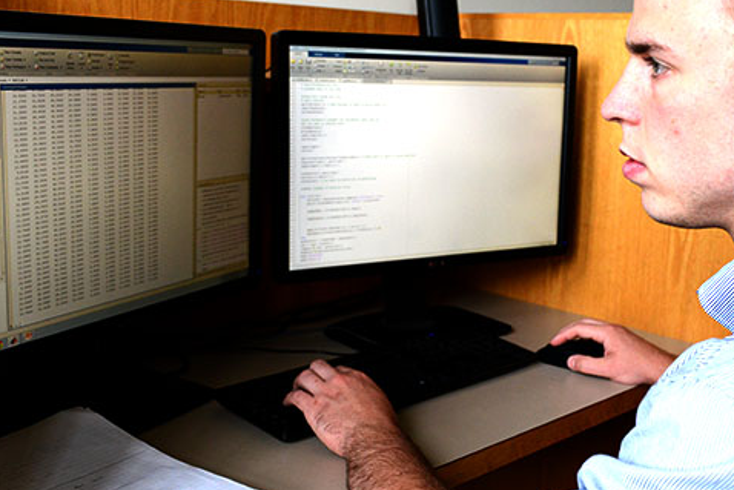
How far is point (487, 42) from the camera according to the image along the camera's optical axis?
1.56 m

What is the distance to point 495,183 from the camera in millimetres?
1628

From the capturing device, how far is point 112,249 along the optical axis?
1205 millimetres

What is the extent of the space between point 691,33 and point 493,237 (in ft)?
2.63

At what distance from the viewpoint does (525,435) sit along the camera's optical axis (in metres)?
1.20

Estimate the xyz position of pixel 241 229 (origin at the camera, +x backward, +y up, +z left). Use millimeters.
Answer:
(-1433, 22, 181)

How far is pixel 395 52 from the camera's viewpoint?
1468 millimetres

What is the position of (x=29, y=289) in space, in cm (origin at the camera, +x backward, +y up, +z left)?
(-109, -5, 37)

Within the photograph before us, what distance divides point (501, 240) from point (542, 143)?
7.1 inches

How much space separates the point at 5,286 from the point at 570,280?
1026mm

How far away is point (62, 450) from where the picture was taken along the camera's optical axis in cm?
104

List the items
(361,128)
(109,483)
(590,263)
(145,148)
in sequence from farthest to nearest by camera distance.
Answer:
(590,263) > (361,128) > (145,148) > (109,483)

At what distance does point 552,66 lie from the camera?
5.36ft

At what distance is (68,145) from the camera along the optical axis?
3.66 ft

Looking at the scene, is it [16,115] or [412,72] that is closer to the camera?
[16,115]

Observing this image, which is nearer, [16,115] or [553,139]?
[16,115]

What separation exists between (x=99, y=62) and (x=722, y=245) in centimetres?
98

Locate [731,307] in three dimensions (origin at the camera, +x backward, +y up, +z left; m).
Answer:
(-0.97, -0.06, -0.37)

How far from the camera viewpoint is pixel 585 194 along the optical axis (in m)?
1.73

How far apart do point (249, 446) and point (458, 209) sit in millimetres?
619

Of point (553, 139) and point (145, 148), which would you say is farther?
point (553, 139)

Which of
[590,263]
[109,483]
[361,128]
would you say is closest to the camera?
[109,483]

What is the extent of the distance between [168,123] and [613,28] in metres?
0.81
